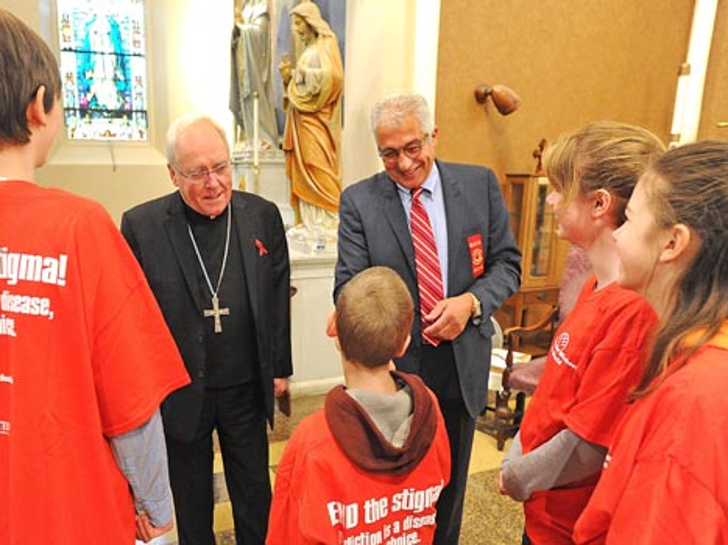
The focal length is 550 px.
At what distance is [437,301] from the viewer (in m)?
1.71

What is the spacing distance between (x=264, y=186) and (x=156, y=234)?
2.72m

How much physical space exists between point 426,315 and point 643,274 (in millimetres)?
876

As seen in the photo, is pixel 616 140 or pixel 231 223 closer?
pixel 616 140

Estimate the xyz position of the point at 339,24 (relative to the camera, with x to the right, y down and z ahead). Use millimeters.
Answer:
(-181, -1768, 3926)

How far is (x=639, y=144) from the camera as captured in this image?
107 centimetres

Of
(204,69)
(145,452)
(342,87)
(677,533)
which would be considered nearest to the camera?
(677,533)

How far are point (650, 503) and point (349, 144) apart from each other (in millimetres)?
3525

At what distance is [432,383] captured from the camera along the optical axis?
1748mm

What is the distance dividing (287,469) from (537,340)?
2.96m

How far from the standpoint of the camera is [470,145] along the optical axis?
393cm

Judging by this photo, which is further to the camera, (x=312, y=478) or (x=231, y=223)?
(x=231, y=223)

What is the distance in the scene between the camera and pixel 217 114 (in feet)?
18.3

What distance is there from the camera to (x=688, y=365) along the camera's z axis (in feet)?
2.39

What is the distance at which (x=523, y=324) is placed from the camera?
4166 mm

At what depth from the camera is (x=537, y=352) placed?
13.4 feet

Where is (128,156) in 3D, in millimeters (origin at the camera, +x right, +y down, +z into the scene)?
(-2433, -1201, 5566)

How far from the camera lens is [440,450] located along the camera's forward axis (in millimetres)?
1245

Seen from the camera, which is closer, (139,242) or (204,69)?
(139,242)

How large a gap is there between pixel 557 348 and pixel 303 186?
9.15ft

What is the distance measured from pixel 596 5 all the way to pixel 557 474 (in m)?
4.13

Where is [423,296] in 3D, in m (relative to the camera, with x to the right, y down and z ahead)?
(0.18, 0.07, 1.71)

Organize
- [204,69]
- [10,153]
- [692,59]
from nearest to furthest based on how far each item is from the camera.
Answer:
1. [10,153]
2. [692,59]
3. [204,69]
